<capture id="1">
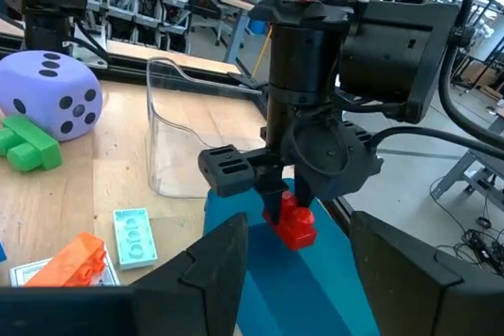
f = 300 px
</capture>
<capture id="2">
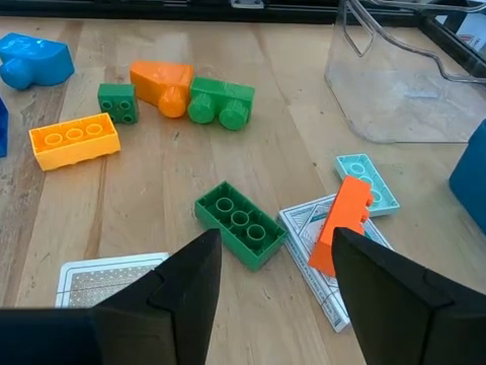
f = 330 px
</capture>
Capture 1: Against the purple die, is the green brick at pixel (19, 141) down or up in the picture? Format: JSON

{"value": "down"}

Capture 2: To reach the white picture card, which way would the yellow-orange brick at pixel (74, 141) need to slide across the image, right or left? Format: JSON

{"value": "right"}

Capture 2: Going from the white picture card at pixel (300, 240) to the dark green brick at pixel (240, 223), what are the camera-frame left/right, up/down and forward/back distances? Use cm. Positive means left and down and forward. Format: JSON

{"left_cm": 4.3, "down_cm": -1.1, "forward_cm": 0.8}

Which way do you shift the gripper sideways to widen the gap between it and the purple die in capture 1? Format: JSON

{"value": "right"}

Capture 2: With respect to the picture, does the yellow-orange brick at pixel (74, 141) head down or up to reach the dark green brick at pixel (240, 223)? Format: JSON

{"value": "down"}

